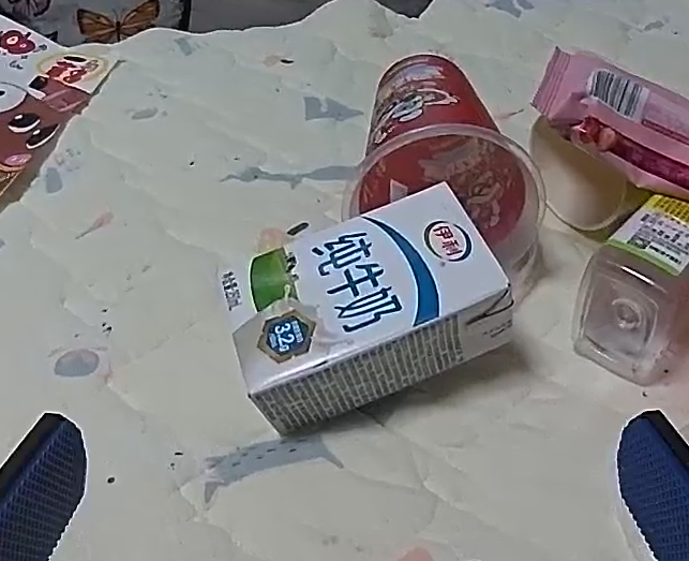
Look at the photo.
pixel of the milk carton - (370, 320)
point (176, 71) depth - 56.2 cm.
